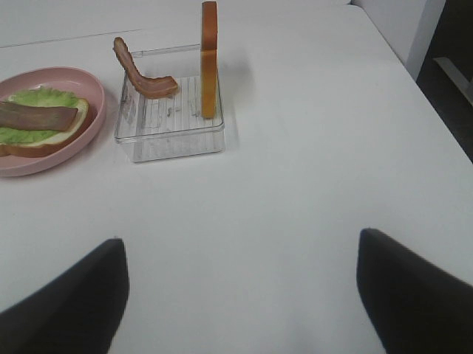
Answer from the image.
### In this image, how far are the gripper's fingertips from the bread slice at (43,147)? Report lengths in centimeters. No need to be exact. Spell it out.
forty-four centimetres

